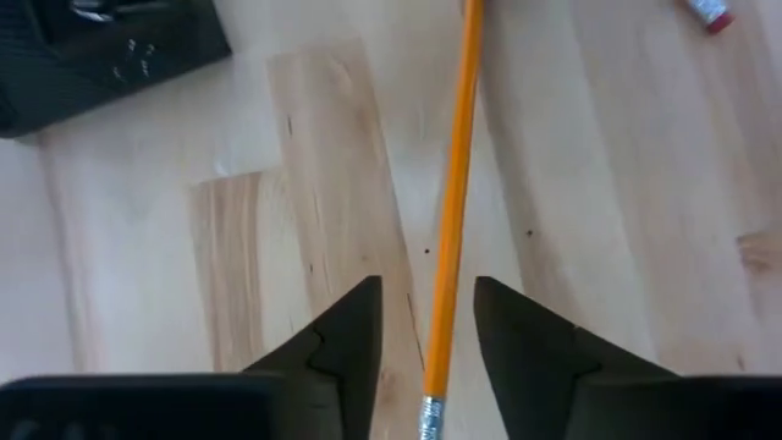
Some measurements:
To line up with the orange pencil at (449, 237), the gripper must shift right.
